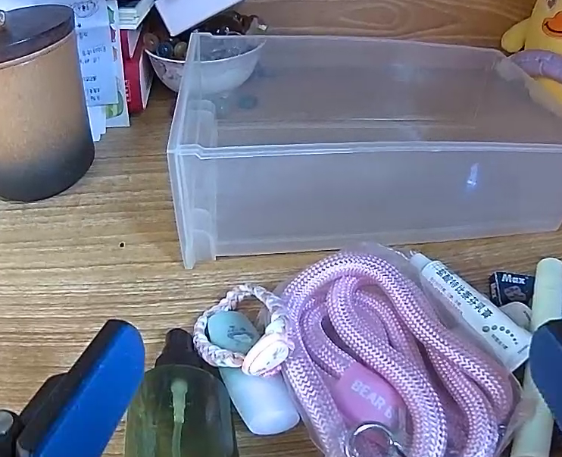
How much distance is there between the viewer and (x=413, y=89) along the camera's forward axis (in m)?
0.37

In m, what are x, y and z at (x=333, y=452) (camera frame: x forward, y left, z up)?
(0.150, -0.017, -0.079)

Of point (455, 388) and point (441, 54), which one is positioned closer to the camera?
point (455, 388)

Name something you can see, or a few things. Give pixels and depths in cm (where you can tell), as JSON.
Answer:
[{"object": "green glass bottle", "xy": [185, 449]}, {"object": "small white bottle", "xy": [262, 404], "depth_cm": 17.1}, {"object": "clear plastic bin", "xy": [376, 158]}, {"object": "bagged pink rope", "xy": [398, 385]}, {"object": "brown lidded mug", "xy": [23, 104], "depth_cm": 24.4}, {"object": "braided hair tie", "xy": [216, 317]}]

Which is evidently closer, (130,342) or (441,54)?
(130,342)

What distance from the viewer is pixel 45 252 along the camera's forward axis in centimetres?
26.1

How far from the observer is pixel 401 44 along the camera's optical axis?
339 mm

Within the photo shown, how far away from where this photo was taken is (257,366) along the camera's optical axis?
0.17 meters

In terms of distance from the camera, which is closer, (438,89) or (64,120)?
(64,120)

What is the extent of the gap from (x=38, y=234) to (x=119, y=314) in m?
0.09

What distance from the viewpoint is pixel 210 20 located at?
0.37 meters

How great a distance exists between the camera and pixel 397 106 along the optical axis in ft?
1.25

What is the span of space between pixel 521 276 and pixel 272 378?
6.43 inches

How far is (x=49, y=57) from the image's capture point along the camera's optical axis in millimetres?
240

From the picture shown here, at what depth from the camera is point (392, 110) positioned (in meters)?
0.38

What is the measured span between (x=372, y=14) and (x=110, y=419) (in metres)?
0.46

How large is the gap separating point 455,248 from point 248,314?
0.14 meters

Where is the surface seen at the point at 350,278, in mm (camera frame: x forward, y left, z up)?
(213, -32, -23)
